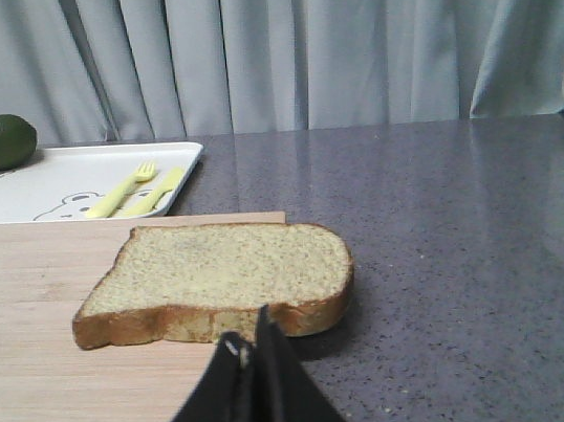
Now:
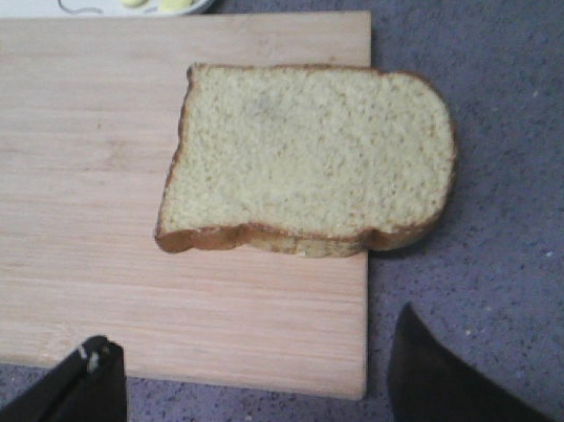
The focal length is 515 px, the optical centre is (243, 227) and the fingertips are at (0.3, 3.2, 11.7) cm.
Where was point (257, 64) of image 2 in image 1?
[189, 225]
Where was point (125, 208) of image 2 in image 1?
[49, 323]
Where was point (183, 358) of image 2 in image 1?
out of view
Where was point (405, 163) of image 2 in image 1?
[309, 267]
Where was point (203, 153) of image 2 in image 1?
[134, 270]
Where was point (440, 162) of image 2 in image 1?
[339, 267]
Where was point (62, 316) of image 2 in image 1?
out of view
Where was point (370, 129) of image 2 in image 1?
[280, 251]
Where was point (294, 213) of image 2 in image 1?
[210, 297]
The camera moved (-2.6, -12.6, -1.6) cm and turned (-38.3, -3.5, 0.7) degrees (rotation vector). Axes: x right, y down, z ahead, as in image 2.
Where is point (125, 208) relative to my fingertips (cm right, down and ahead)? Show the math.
Match in image 1: (49, 323)
Lens distortion: small
Without the rotation = (49, 323) rotated by (38.3, 3.5, -0.7) degrees = (65, -39)
Disparity in y = -39 − 208 = -247 px
Pixels from centre = -39 − 227 = -266 px
Depth = (focal length × move down − pixels from centre × move ahead) ÷ disparity = (515 × (-12.6) − (-266) × (-1.6)) ÷ (-247) = (-6489 − 425.6) ÷ (-247) = -6914.6 ÷ (-247) = 28.0 cm
Right of the camera = (x − centre x) × depth ÷ focal length = (125 − 243) × 28.0 ÷ 515 = -6.4 cm
Down from the camera = (y − centre y) × depth ÷ focal length = (208 − 227) × 28.0 ÷ 515 = -1.0 cm
From the fingertips = (right, down, depth) − fingertips = (-6.4, -1.0, 28.0) − (0.3, 3.2, 11.7) = (-6.7, -4.2, 16.3) cm
Between the fingers? no
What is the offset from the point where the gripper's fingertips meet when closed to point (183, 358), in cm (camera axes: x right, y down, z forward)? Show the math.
Match in image 1: out of view, so can't triangulate
Estimated depth ≈ 23.6 cm
Right of the camera = (x − centre x) × depth ÷ focal length = (183 − 243) × 23.6 ÷ 515 = -2.7 cm
Down from the camera = (y − centre y) × depth ÷ focal length = (358 − 227) × 23.6 ÷ 515 = 6.0 cm
From the fingertips = (right, down, depth) − fingertips = (-2.7, 6.0, 23.6) − (0.3, 3.2, 11.7) = (-3.0, 2.8, 11.9) cm
Between the fingers? no
